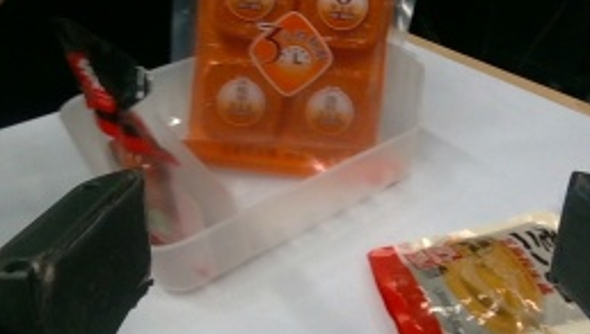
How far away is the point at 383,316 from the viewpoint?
29.3cm

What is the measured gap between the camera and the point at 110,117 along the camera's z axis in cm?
28.7

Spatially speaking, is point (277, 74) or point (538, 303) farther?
point (277, 74)

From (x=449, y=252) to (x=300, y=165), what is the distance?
0.141m

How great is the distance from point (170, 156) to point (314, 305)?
0.124 m

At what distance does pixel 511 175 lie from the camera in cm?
38.9

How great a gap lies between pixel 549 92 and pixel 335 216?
30.7cm

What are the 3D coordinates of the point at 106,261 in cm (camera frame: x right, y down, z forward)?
(-2.8, 1.4, 7.3)

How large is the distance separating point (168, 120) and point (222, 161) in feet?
0.178

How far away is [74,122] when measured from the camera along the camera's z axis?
1.124 ft

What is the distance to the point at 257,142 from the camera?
15.54 inches

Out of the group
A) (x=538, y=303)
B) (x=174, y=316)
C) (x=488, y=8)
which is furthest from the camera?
(x=488, y=8)

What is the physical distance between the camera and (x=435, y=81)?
525mm

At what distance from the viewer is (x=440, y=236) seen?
0.331 m

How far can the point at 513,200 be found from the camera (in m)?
0.366

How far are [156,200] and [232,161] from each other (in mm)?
112

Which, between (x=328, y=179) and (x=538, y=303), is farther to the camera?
(x=328, y=179)

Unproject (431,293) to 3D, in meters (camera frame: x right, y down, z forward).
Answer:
(0.077, 0.072, 0.279)

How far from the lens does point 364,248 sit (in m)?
0.338

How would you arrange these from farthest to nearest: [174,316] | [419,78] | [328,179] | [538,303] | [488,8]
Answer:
[488,8] > [419,78] > [328,179] > [174,316] > [538,303]

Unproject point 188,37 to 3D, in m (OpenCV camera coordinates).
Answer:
(-0.082, -0.100, 0.386)

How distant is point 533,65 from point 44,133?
4.670ft

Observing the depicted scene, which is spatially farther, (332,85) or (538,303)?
(332,85)
